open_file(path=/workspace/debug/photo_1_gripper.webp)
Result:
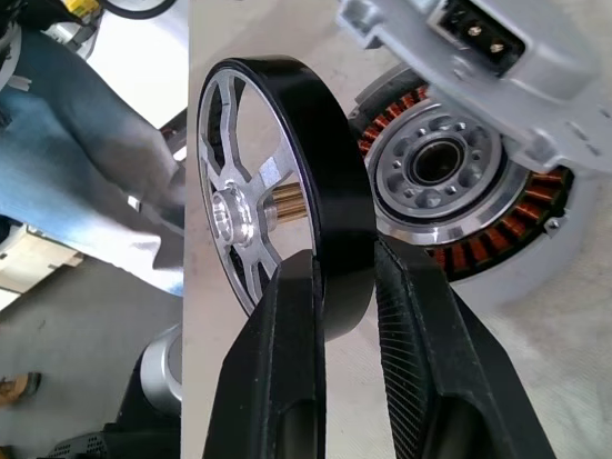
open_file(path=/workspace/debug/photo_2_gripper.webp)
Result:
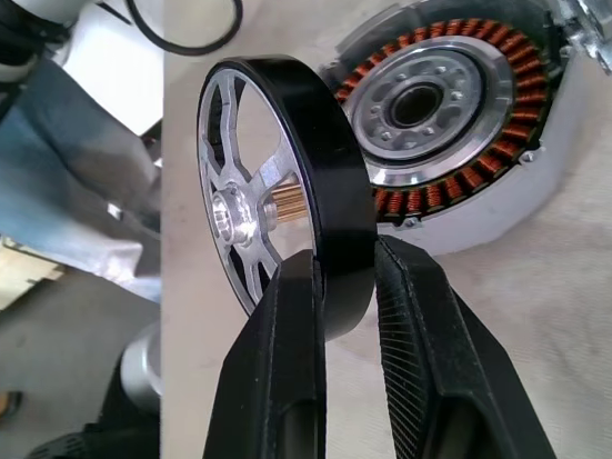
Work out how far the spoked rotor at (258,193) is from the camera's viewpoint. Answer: 0.129m
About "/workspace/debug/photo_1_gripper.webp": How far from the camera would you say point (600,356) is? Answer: 0.123m
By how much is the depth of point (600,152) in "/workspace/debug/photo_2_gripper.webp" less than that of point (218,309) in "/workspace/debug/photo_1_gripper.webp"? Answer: 0.108m
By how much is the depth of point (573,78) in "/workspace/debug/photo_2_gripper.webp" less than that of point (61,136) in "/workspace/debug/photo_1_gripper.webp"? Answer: 0.736m
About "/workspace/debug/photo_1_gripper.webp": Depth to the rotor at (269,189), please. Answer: 0.124m
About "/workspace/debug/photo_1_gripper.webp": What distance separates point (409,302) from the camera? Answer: 0.071m
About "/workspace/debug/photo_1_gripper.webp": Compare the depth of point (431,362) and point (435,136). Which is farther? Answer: Point (435,136)
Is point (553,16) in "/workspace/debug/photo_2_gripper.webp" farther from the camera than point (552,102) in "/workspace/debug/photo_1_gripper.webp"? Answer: Yes
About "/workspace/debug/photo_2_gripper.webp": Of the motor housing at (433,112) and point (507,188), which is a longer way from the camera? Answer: The motor housing at (433,112)
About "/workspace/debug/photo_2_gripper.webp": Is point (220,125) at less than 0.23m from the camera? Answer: Yes
